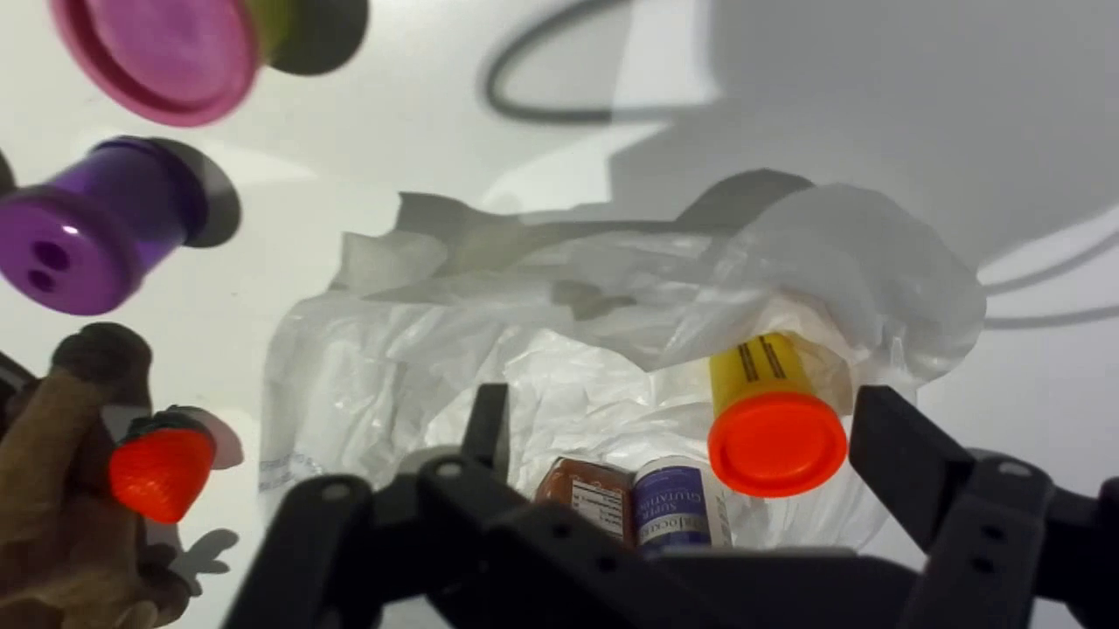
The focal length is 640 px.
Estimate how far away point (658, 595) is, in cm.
7.7
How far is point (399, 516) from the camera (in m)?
0.111
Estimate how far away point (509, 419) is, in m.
0.146
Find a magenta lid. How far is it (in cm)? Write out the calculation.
Position in the image: (164, 51)
Edges: (79, 63), (260, 63)
Size in the image = 260 - 79 = 181 px
True size ≈ 4.8 cm
Distance from the camera = focal length × true size / size in the image = 640 × 4.8 / 181 = 17.0 cm
